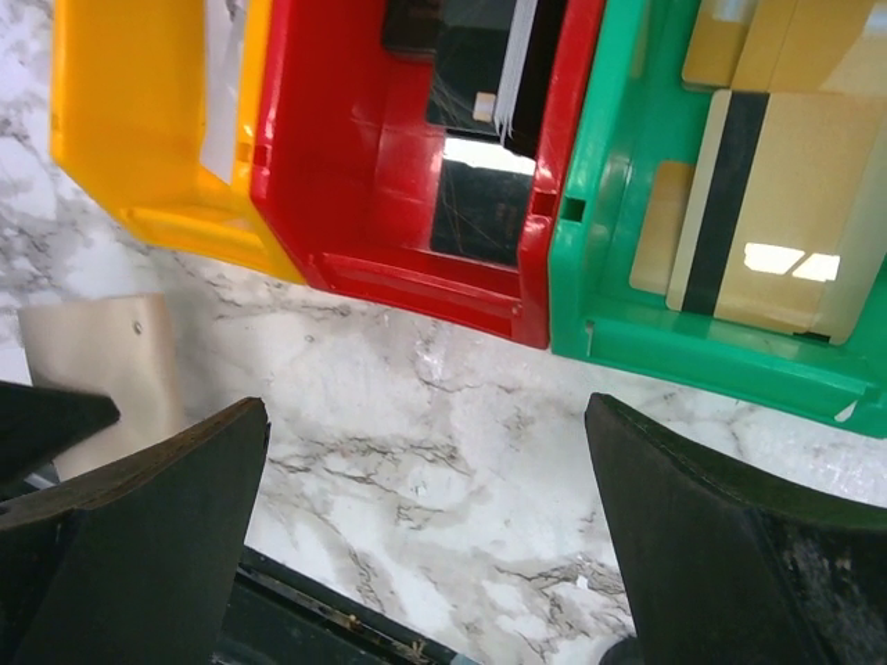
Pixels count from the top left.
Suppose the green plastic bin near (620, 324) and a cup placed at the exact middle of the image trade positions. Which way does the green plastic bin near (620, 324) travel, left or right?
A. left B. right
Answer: A.
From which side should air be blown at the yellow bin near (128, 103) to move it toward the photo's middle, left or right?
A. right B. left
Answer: B.
